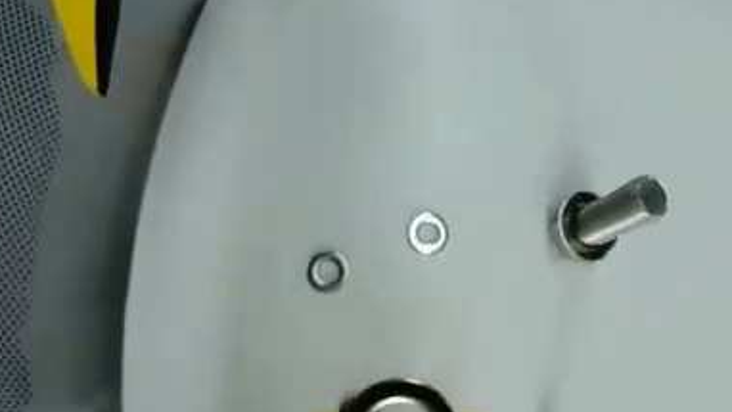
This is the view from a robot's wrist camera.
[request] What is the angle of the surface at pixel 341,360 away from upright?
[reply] 90 degrees
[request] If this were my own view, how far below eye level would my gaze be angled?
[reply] 74 degrees
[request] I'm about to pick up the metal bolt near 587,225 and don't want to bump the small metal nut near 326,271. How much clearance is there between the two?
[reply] 9.9cm
